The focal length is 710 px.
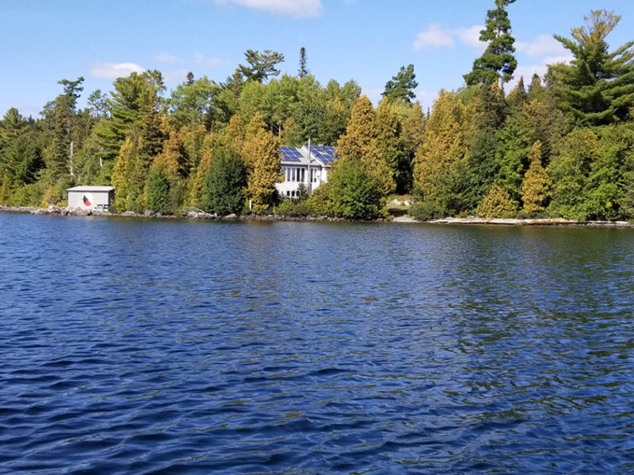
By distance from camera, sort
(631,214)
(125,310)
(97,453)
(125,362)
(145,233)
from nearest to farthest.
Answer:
(97,453) < (125,362) < (125,310) < (145,233) < (631,214)

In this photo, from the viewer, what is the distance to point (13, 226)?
72422 mm

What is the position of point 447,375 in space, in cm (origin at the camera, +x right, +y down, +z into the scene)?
(268, 285, 1484)

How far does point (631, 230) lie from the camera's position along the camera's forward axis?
70306 mm

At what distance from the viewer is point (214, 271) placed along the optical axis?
32133 millimetres

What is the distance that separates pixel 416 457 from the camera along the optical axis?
1029cm

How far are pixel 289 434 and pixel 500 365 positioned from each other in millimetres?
6660

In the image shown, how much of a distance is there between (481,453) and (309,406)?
3114 millimetres

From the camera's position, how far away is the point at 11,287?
25.6m

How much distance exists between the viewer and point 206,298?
24086 millimetres

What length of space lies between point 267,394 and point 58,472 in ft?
15.1

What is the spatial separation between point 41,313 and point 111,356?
618cm

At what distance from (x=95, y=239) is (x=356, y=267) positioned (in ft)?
86.3

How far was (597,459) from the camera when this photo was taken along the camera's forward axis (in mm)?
10585

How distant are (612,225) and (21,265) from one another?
65.7 meters

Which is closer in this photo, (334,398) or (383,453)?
(383,453)

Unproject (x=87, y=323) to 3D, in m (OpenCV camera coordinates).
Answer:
(-6.29, 2.36, 19.11)

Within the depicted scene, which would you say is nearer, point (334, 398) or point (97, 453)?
point (97, 453)

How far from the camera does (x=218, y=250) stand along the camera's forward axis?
43.2m

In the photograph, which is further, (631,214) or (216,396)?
(631,214)

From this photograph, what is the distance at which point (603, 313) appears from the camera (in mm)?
23386

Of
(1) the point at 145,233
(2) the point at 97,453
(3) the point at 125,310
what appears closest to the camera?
(2) the point at 97,453

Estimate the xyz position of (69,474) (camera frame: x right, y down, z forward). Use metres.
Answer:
(-3.24, 3.10, 9.14)
